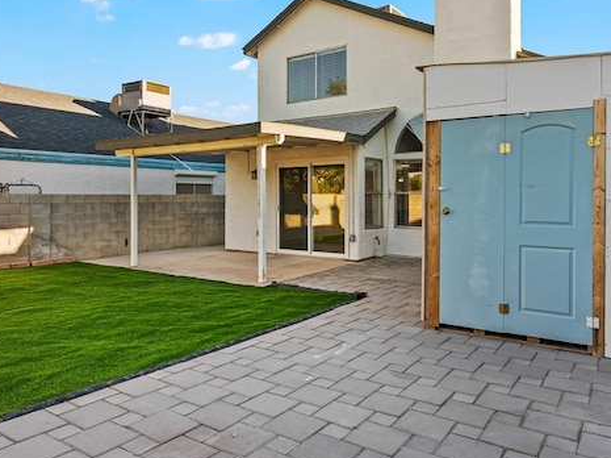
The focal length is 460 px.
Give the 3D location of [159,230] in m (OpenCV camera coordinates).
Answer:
(-3.76, 0.04, 11.83)

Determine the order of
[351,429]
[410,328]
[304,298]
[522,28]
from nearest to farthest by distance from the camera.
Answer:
[351,429]
[410,328]
[304,298]
[522,28]

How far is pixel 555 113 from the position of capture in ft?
14.2

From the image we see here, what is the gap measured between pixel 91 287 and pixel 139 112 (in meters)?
10.3

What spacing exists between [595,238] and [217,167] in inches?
545

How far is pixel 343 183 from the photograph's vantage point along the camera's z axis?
33.5 feet

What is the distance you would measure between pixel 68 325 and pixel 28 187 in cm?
827

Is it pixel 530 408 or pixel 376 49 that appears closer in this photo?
pixel 530 408

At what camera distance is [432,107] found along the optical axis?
4.96 m

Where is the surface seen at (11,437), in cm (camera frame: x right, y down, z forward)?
(-173, 122, 275)

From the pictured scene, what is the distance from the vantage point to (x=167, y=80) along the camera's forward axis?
17001 mm

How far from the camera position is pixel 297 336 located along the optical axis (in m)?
4.90

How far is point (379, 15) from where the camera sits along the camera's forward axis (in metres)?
10.3

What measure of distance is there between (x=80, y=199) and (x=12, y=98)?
269 inches

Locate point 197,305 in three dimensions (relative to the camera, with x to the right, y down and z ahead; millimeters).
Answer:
(-1434, 1011, 6176)

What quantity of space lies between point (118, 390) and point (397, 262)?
23.4 feet

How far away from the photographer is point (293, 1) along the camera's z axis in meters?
11.3

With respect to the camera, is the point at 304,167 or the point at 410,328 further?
the point at 304,167

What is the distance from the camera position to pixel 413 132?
405 inches

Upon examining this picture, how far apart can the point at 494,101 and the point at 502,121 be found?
215mm

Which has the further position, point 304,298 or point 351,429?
point 304,298

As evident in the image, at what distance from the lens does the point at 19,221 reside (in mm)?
9304

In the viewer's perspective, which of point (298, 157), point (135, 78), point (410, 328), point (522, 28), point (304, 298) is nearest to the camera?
point (410, 328)
